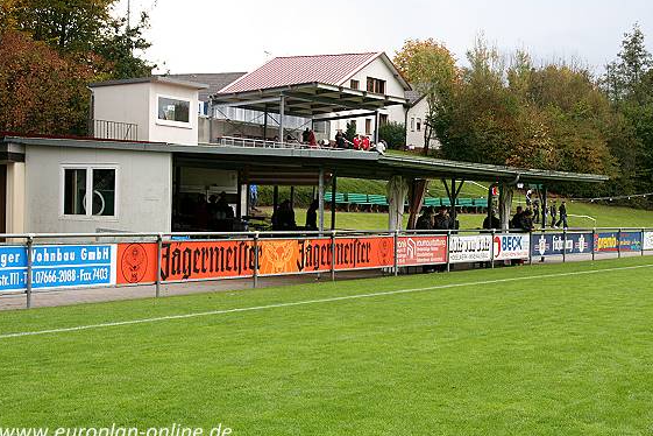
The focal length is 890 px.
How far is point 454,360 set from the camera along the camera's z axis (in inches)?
384

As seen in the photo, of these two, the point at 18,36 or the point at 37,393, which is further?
the point at 18,36

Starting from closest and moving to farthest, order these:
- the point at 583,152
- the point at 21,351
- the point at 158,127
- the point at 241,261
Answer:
the point at 21,351
the point at 241,261
the point at 158,127
the point at 583,152

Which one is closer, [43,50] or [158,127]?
[158,127]

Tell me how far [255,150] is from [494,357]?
1253 cm

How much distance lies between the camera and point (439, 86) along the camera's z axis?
262 ft

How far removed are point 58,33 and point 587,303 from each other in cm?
3865

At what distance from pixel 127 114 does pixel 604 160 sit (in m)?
52.1

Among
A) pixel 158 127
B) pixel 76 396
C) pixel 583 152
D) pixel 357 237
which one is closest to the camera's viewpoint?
pixel 76 396

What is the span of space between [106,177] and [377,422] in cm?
1640

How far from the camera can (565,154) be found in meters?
70.5

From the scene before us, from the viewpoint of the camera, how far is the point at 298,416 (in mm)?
7095

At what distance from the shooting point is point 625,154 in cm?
7473

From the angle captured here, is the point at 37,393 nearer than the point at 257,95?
Yes

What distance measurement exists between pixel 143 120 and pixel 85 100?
13593 mm

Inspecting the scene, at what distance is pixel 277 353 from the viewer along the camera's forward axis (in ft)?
32.9

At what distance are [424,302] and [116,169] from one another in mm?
9431

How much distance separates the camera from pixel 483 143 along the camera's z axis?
68.1 metres

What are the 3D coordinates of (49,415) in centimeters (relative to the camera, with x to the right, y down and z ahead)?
(-216, 154, 697)

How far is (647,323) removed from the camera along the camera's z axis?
1325cm

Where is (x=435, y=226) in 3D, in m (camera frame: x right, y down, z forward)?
(3.31, 0.26, 26.98)

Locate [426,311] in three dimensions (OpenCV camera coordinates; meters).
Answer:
(1.63, 1.53, 14.53)

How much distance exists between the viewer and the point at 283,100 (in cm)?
3020
